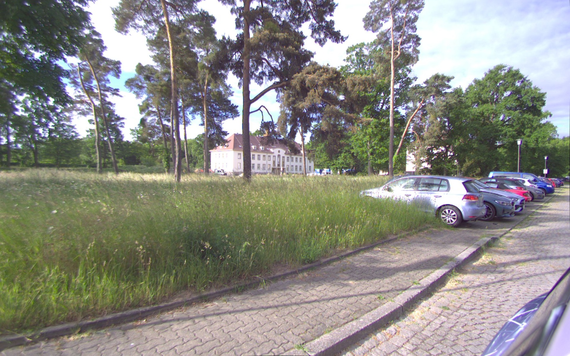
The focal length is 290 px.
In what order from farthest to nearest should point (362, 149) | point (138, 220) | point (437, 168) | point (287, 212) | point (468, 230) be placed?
1. point (437, 168)
2. point (362, 149)
3. point (468, 230)
4. point (287, 212)
5. point (138, 220)

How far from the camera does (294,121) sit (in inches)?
676

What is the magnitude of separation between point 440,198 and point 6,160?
97047 millimetres

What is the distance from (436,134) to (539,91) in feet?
92.2

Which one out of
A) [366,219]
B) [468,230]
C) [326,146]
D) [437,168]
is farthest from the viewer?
[437,168]

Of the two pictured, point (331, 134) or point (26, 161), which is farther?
point (26, 161)

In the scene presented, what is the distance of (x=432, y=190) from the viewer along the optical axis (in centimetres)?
902

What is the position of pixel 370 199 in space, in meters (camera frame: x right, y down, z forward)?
(2.28, 0.61, 7.49)

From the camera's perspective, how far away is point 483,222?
31.1ft

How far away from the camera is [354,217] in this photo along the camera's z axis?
618cm

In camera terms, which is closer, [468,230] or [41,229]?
[41,229]

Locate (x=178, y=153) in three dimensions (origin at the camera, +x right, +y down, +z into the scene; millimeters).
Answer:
(-8381, -1617, 23966)

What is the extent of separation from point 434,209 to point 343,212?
3935 millimetres

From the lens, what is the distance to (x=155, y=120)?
53137 mm

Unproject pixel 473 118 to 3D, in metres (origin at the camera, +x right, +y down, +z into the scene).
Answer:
(48.28, -13.52, 73.83)

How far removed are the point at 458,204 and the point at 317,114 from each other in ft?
26.9

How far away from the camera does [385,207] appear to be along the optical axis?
7074mm

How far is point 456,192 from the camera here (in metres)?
8.59

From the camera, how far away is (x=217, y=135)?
5195 cm

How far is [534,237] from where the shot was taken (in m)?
7.35

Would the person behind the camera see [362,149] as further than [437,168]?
No

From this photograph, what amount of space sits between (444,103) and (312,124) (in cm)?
4410

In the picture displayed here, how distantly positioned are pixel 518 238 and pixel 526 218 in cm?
447
